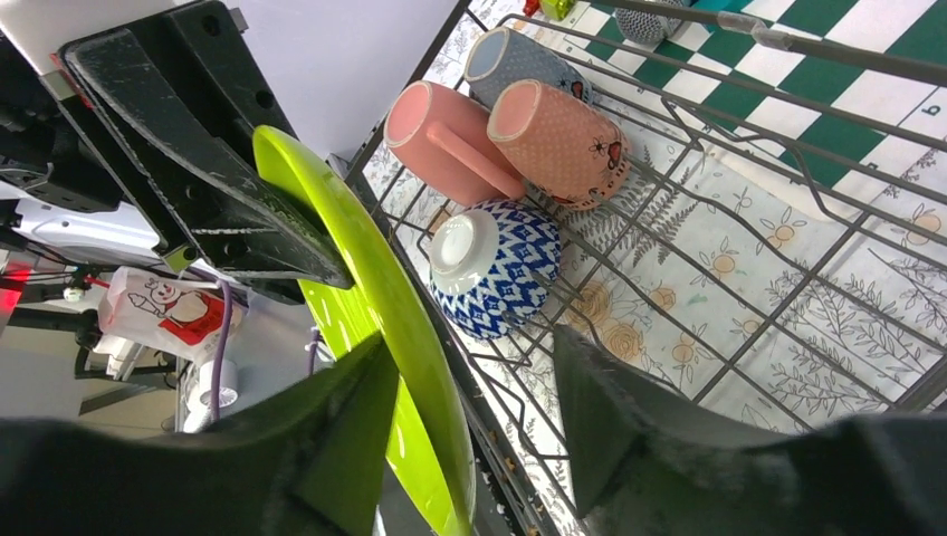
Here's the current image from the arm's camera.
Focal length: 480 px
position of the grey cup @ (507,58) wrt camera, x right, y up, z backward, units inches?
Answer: (0.8, 5.9, -13.1)
